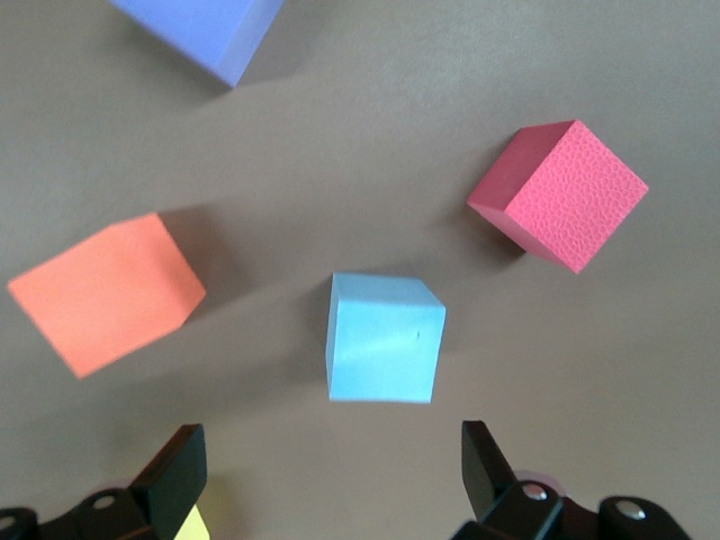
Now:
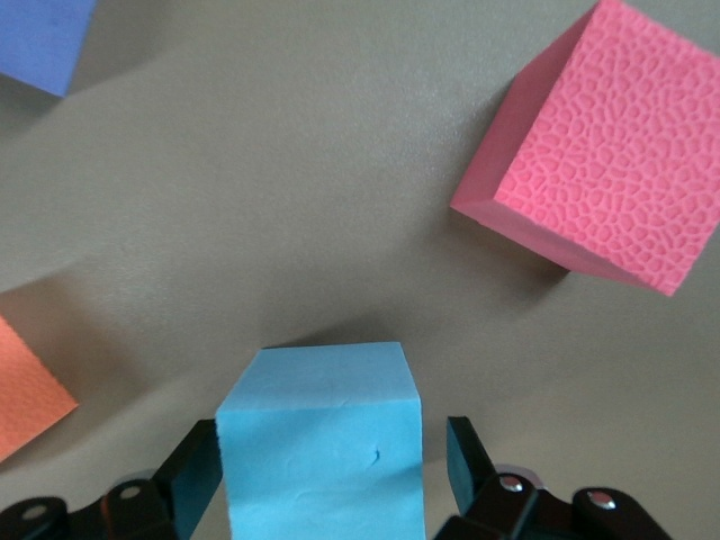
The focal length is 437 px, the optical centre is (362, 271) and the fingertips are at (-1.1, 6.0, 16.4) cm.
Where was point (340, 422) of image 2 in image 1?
[403, 315]
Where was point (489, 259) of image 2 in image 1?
[482, 238]
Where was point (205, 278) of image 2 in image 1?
[306, 222]
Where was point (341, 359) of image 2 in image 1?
[390, 284]
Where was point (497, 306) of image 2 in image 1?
[481, 267]
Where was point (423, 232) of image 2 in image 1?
[447, 214]
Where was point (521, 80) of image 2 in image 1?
[521, 137]
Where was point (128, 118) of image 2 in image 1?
[274, 110]
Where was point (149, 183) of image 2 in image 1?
[280, 156]
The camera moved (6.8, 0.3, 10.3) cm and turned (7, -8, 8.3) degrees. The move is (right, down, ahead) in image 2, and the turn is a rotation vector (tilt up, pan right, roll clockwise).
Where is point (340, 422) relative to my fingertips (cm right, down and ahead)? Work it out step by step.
Same point in image 1: (403, 315)
Lens distortion: small
Corrected for the turn = (403, 315) rotated by (-7, 8, -8.3) degrees = (477, 360)
Parallax in x = 477 − 340 = 137 px
Pixels from centre = 477 − 362 = 115 px
Depth = (focal length × move right − pixels from centre × move ahead) ÷ parallax = (437 × 6.8 − 115 × 10.3) ÷ 137 = (2971.6 − 1184.5) ÷ 137 = 1787.1 ÷ 137 = 13.0 cm
Right of the camera = (x − centre x) × depth ÷ focal length = (340 − 362) × 13.0 ÷ 437 = -0.7 cm
Down from the camera = (y − centre y) × depth ÷ focal length = (422 − 271) × 13.0 ÷ 437 = 4.5 cm
From the fingertips = (right, down, depth) − fingertips = (-0.7, 4.5, 13.0) − (-1.1, 6.0, 16.4) = (0.4, -1.5, -3.4) cm
Between the fingers? maybe
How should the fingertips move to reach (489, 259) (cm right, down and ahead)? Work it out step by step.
Same point in image 1: (482, 238)
Lens distortion: small
Corrected for the turn = (482, 238) rotated by (-7, 8, -8.3) degrees = (547, 269)
Parallax in x = 547 − 489 = 58 px
Pixels from centre = 547 − 362 = 185 px
Depth = (focal length × move right − pixels from centre × move ahead) ÷ parallax = (437 × 6.8 − 185 × 10.3) ÷ 58 = (2971.6 − 1905.5) ÷ 58 = 1066.1 ÷ 58 = 18.4 cm
Right of the camera = (x − centre x) × depth ÷ focal length = (489 − 362) × 18.4 ÷ 437 = 5.3 cm
Down from the camera = (y − centre y) × depth ÷ focal length = (259 − 271) × 18.4 ÷ 437 = -0.5 cm
From the fingertips = (right, down, depth) − fingertips = (5.3, -0.5, 18.4) − (-1.1, 6.0, 16.4) = (6.4, -6.5, 2.0) cm
Between the fingers? no
